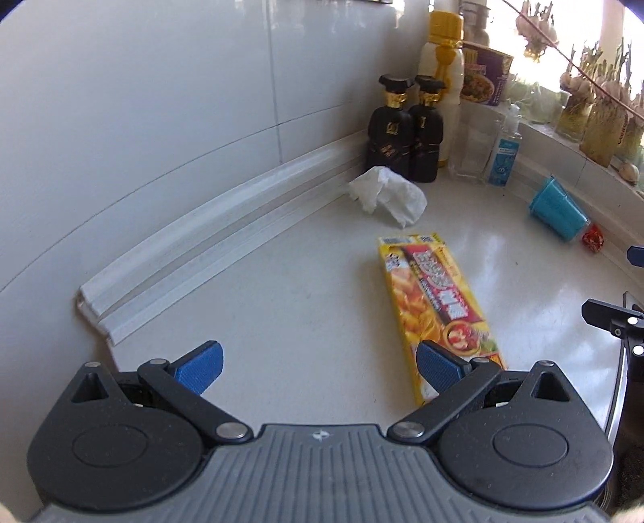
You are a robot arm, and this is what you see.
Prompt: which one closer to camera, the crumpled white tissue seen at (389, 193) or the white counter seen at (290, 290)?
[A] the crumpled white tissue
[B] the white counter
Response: [B]

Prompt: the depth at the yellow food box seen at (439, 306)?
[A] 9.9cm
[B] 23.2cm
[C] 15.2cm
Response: [B]

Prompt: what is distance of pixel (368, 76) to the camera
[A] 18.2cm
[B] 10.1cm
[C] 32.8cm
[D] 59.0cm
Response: [C]

